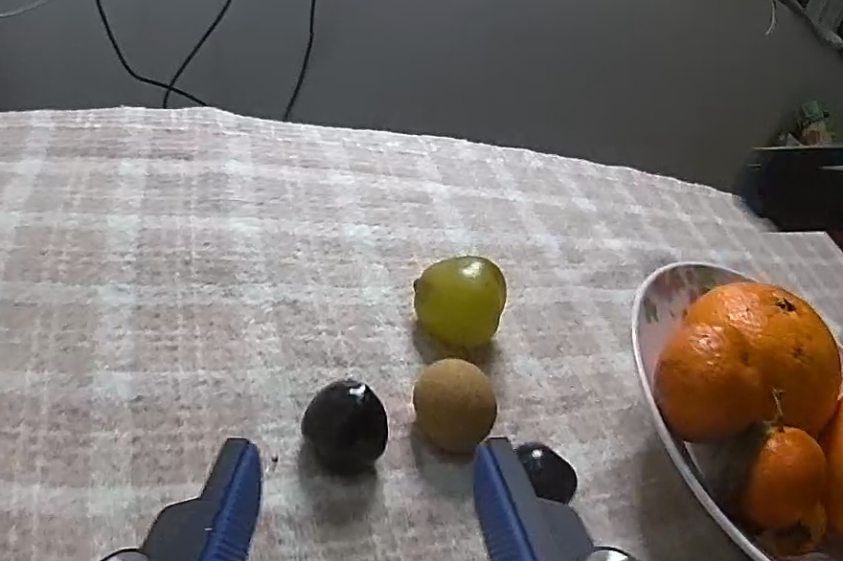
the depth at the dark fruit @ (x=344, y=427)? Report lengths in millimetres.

Estimated at 157 millimetres.

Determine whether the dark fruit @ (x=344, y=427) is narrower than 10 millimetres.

No.

